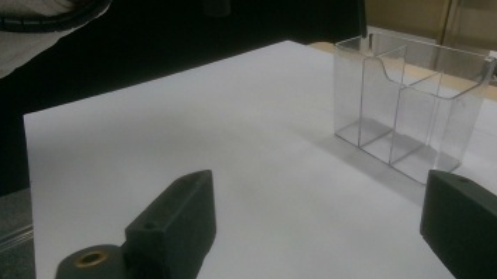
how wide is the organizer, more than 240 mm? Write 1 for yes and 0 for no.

0

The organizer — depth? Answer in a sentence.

The depth of the organizer is 272 mm.

